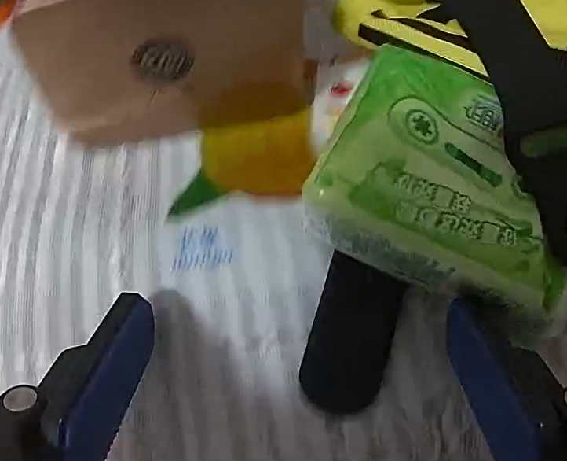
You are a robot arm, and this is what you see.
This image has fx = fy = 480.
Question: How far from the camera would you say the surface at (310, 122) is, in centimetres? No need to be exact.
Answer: 14cm.

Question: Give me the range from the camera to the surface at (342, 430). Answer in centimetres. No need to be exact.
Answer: 10cm.

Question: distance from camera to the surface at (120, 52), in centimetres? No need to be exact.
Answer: 12cm.

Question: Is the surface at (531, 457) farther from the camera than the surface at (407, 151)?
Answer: No.

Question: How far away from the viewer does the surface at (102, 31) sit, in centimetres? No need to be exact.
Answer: 11cm.

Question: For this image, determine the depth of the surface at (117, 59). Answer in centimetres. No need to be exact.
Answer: 12cm.

